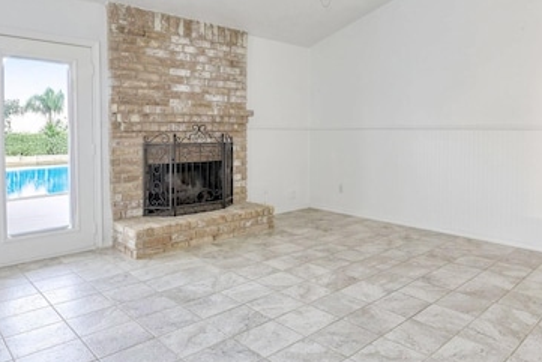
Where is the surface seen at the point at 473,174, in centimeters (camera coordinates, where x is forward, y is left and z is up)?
(445, -232, 7)

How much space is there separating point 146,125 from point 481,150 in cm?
371

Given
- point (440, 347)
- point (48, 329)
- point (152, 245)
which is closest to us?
point (440, 347)

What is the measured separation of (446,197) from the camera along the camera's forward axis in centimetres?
474

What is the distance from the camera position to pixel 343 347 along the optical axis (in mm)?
2391

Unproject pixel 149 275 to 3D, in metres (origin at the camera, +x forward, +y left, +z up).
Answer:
(3.71, 1.00, -0.78)

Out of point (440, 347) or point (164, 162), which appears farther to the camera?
point (164, 162)

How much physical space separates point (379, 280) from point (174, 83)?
3.12 m

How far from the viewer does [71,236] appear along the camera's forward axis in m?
4.42

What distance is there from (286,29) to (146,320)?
161 inches

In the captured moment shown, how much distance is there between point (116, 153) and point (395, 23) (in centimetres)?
369

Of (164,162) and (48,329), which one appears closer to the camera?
(48,329)

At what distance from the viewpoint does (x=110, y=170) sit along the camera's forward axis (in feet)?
14.9

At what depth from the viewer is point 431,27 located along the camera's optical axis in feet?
15.3

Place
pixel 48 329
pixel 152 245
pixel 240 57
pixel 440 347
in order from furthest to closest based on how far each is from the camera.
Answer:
1. pixel 240 57
2. pixel 152 245
3. pixel 48 329
4. pixel 440 347

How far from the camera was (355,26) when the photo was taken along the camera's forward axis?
5539 millimetres

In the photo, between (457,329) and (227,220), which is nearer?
(457,329)

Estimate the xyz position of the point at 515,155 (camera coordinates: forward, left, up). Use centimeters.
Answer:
(407, -260, 27)

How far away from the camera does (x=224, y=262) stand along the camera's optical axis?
4.00 meters

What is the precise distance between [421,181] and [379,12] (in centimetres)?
230

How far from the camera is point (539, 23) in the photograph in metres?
3.74

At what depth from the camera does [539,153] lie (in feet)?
12.8

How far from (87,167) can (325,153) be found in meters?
3.25
